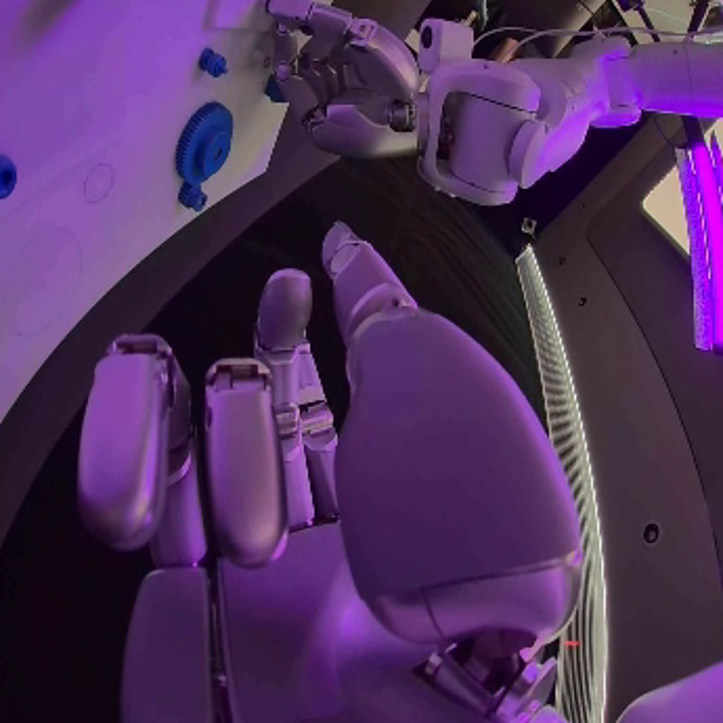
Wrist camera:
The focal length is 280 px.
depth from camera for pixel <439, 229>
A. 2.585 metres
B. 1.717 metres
B
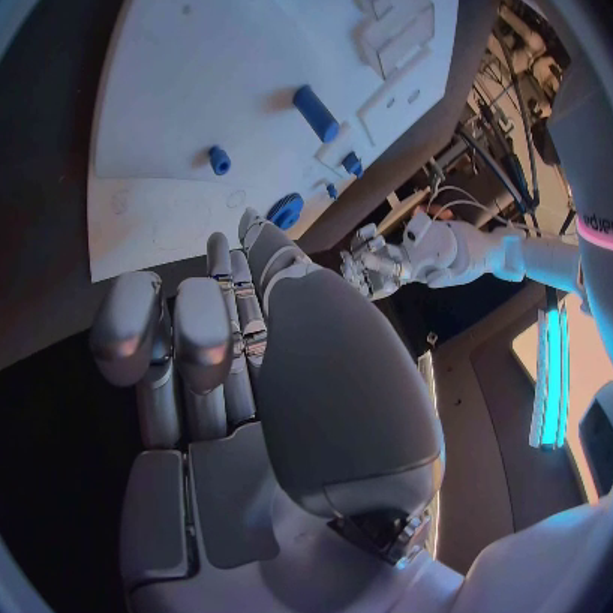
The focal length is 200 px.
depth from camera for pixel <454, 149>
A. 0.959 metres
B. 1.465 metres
A
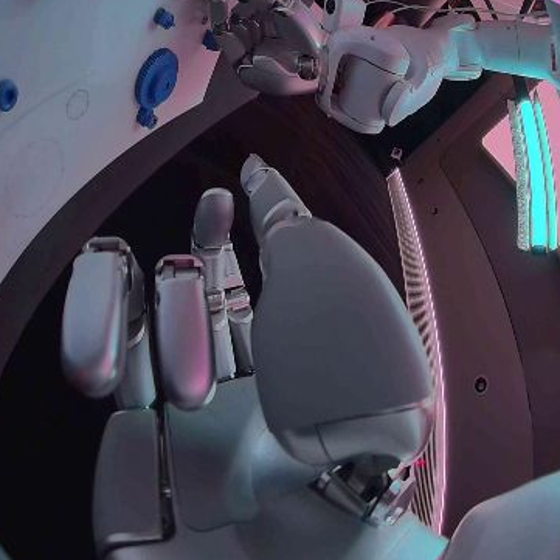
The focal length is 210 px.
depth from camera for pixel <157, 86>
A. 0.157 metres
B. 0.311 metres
A
